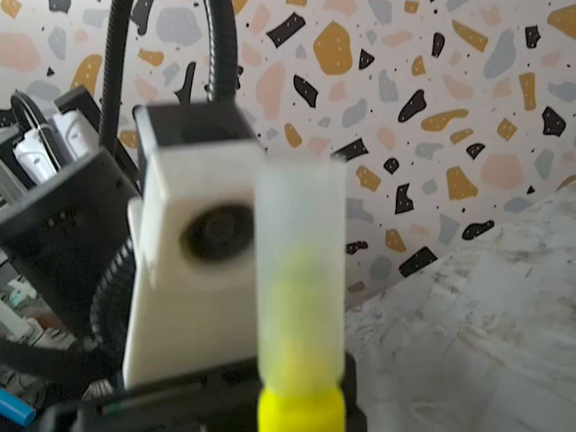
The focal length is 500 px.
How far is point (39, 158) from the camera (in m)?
0.388
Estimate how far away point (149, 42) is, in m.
0.698
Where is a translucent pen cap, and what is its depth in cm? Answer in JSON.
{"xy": [288, 326], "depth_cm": 8.0}
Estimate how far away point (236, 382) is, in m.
0.167
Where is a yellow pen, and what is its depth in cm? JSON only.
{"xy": [302, 409], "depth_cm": 8.0}
